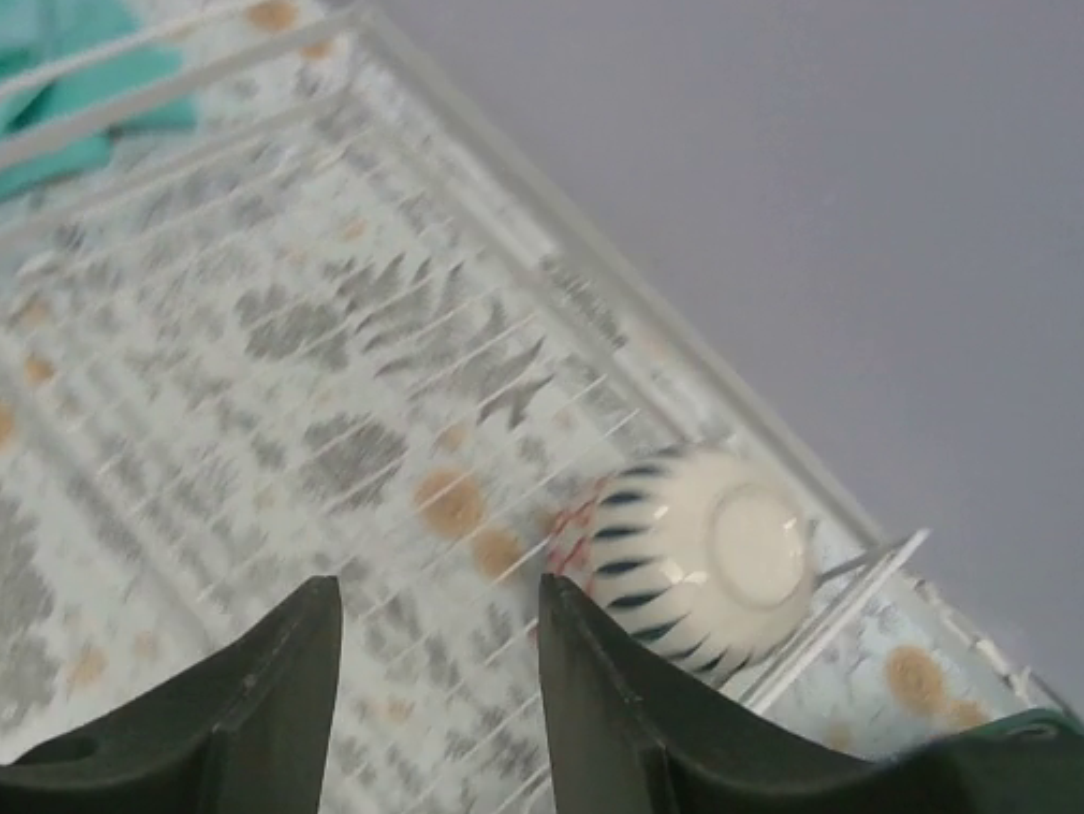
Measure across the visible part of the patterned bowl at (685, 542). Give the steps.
Real size ~ 10.5 cm
Edges: (605, 478), (793, 628)
Size in the image = sqrt((793 - 605)**2 + (628 - 478)**2) = 241 px
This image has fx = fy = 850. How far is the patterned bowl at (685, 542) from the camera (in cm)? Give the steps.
Depth = focal length * real size / size in the image = 850 * 10.5 / 241 = 37.0 cm
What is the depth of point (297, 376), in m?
0.487
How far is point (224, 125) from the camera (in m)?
0.548
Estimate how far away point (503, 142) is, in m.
0.588
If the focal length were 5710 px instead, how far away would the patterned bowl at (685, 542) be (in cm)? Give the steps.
Depth = focal length * real size / size in the image = 5710 * 10.5 / 241 = 248.8 cm
